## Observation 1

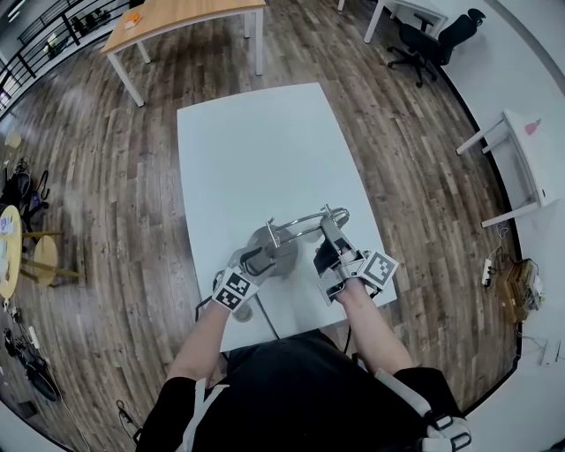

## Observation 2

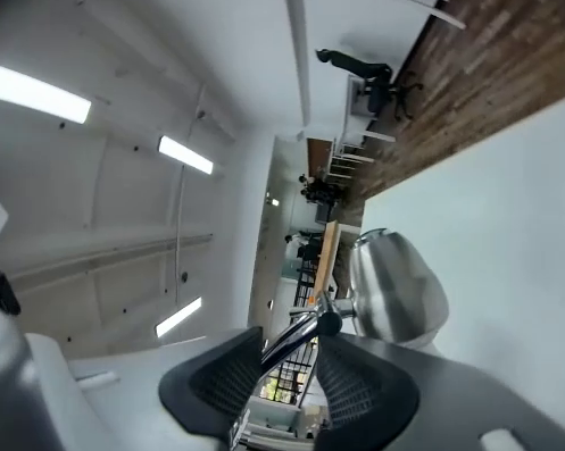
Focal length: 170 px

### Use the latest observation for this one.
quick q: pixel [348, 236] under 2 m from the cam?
no

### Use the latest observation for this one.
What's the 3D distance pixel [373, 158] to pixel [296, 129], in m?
1.81 m

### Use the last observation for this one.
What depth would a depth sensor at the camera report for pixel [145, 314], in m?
2.47 m

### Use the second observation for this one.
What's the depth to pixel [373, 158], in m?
2.87 m

